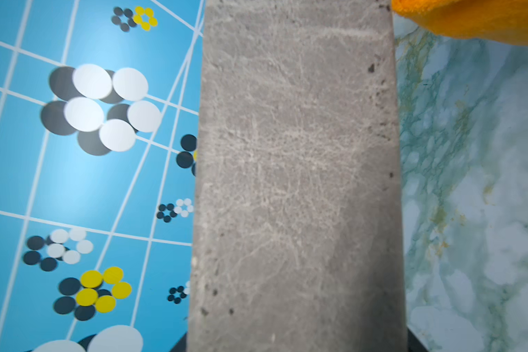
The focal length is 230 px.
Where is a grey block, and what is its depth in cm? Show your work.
Location: (296, 340)
Edges: (196, 203), (400, 203)
Apparent span = 400 − 196 = 204 px
Physical span ≈ 6.1 cm
Distance from the camera = focal length × physical span / apparent span = 230 × 6.1 / 204 = 6.9 cm
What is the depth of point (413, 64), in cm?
38.8
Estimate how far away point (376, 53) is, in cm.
7.6
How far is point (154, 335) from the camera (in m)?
0.512
